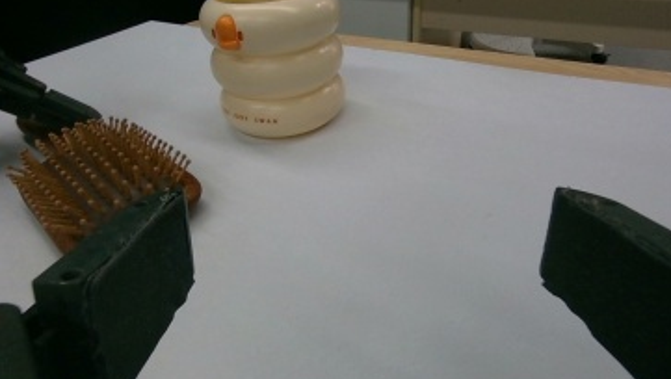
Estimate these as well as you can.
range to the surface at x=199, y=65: 46 centimetres
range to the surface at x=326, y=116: 32 centimetres
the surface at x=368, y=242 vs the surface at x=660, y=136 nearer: the surface at x=368, y=242
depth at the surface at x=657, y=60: 122 centimetres
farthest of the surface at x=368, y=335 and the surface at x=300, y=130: the surface at x=300, y=130
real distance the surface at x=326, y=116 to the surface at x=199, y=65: 22 centimetres
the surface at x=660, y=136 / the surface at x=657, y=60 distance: 126 centimetres
